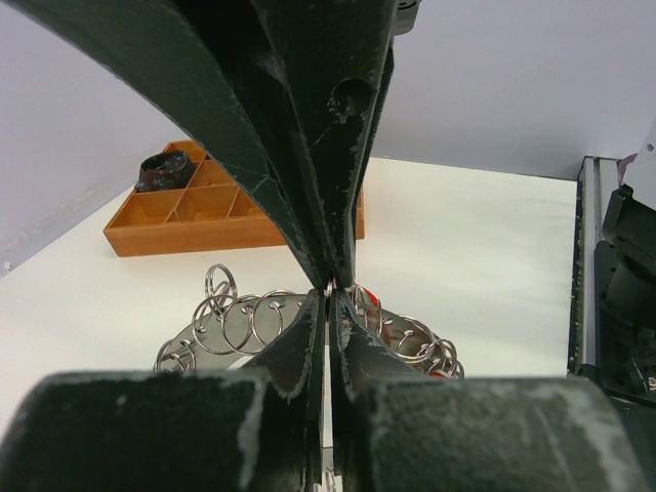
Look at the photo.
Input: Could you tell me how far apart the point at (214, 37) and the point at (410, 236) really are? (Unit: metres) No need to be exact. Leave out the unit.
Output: 0.47
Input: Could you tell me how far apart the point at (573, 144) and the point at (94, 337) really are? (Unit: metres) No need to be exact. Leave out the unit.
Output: 0.71
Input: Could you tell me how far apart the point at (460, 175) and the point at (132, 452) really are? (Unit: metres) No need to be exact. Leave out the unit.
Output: 0.63
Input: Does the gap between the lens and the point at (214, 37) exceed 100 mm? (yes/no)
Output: no
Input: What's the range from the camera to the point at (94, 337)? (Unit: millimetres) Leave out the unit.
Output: 451
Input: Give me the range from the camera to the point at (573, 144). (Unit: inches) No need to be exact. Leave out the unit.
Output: 24
